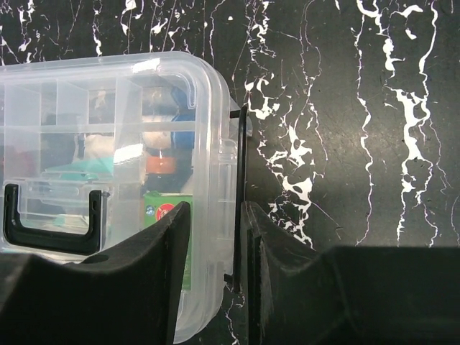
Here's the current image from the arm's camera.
Ignoring left-right and up-down, how far ahead of the fingers along the tool axis is the green carton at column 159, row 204 in centimetres? Roughly is fine. About 1 centimeter, forward only.
Would lining up on the green carton mean heading right? no
From the camera, how far is the black handle at column 72, row 244 in centimetres? Roughly is fine. Close to 17 centimeters.
Determine the left-right offset of the black handle at column 72, row 244 from the fingertips. (in centimetres) Roughly is fine. Around 9 centimeters left.
